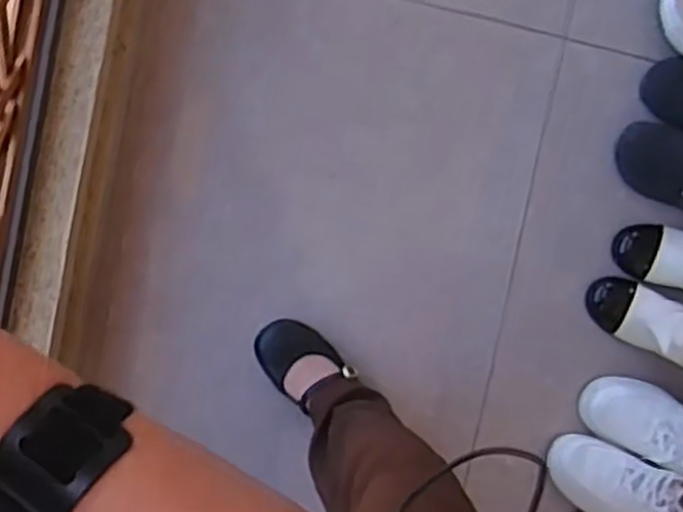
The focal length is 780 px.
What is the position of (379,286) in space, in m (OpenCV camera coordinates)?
(0.057, 0.045, 1.157)

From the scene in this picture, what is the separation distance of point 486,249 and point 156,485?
3.072 feet

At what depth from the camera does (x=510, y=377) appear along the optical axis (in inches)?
46.33

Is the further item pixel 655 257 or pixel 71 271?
pixel 655 257

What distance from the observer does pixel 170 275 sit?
1132mm

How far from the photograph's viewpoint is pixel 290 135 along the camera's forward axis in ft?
3.700

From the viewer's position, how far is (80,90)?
0.903m

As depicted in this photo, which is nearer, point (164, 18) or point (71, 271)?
point (71, 271)

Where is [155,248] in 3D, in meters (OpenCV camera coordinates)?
(-0.266, -0.011, 1.123)

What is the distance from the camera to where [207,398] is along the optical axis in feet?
3.739

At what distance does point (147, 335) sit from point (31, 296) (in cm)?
23.0

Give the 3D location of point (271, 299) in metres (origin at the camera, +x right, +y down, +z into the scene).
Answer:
(-0.102, 0.065, 1.153)

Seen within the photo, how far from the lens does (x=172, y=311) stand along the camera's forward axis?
3.725 feet

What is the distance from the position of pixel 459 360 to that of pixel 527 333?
0.114 meters

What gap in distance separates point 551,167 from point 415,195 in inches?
8.17

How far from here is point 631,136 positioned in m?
1.135

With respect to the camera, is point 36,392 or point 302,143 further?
point 302,143

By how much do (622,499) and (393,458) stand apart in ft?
1.587

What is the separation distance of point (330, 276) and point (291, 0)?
1.298 feet

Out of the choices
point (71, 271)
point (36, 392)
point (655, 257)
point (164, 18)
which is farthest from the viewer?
point (655, 257)

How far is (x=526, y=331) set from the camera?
1179mm

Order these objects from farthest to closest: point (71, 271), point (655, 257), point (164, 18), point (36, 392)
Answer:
1. point (655, 257)
2. point (164, 18)
3. point (71, 271)
4. point (36, 392)

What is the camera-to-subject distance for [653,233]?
1168mm
